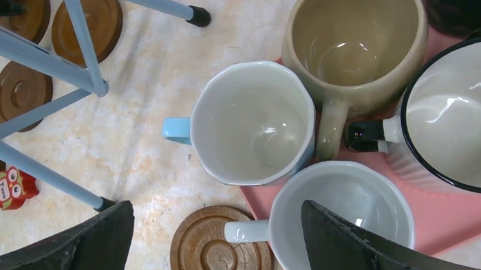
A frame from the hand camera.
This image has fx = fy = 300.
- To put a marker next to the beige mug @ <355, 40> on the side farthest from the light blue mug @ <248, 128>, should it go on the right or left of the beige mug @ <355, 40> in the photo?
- Right.
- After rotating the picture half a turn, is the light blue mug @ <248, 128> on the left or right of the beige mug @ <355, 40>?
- Right.
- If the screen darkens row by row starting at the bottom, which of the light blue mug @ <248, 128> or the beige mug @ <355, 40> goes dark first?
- The light blue mug.
